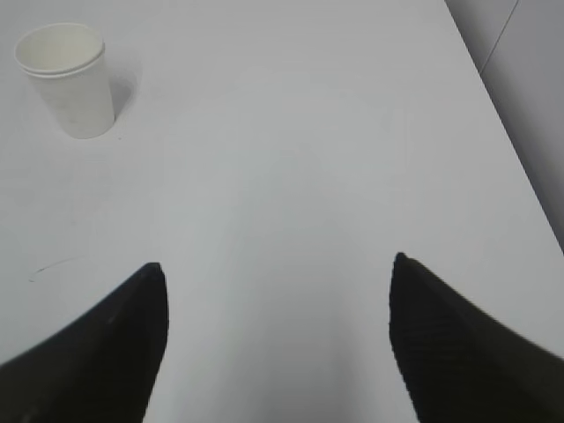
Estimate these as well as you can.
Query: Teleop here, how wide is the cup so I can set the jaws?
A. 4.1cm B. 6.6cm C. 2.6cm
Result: B. 6.6cm
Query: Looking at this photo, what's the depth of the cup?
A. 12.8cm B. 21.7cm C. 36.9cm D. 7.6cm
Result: C. 36.9cm
